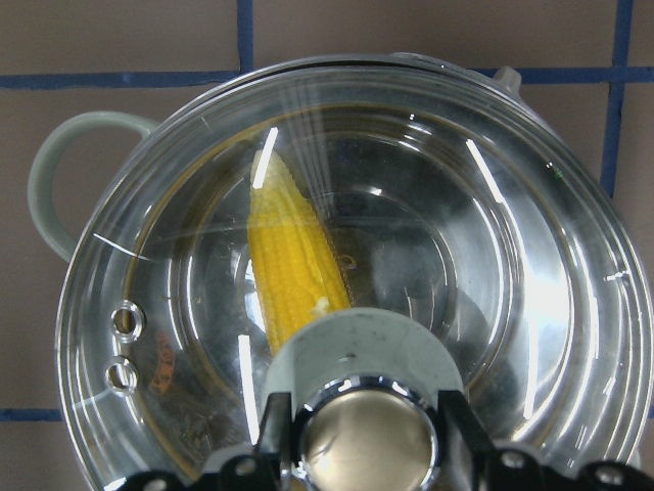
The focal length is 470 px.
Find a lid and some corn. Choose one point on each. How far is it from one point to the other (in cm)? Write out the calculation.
Lid: at (512, 257), depth ≈ 24.0 cm
Corn: at (292, 265), depth ≈ 23.9 cm
Gap across the image ≈ 11.2 cm
Depth gap = 24.0 - 23.9 = 0.1 cm
Total distance = sqrt(gap across the image^2 + depth gap^2) = sqrt(11.2^2 + 0.1^2) = 11.2 cm
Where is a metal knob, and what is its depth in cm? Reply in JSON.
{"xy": [368, 435], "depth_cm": 13.8}
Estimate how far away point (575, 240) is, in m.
0.202
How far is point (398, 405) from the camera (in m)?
0.138
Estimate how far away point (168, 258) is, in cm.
23.1
